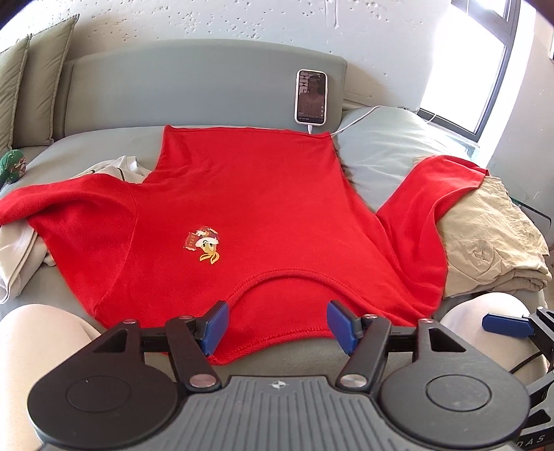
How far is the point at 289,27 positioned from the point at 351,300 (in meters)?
0.795

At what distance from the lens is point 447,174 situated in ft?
1.217

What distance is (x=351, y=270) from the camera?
10.86 inches

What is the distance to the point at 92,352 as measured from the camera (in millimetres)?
62

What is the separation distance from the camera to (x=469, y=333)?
0.205 m

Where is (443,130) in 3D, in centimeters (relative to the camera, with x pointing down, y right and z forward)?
(-49.8, 72.6, 89.3)

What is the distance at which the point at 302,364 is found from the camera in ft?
0.677

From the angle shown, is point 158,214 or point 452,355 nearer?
point 452,355

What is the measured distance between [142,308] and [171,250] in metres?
0.068

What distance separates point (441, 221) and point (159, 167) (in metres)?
0.478

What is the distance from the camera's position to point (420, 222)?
32.6 centimetres

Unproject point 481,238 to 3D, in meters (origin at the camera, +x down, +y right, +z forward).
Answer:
(-0.007, 0.264, 0.262)

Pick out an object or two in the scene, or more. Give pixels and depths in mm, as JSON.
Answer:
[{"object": "red T-shirt", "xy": [249, 194], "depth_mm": 383}, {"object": "phone", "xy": [310, 97], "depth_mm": 603}, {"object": "padded grey headboard", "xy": [207, 83], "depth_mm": 578}, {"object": "bed", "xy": [86, 149], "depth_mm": 454}, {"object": "beige folded garment", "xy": [491, 243], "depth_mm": 252}]

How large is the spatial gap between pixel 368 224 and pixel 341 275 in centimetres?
12.8

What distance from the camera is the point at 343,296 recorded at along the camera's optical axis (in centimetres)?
24.6

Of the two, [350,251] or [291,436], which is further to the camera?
[350,251]

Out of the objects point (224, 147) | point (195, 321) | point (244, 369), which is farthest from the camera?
point (224, 147)

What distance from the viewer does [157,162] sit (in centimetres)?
43.5
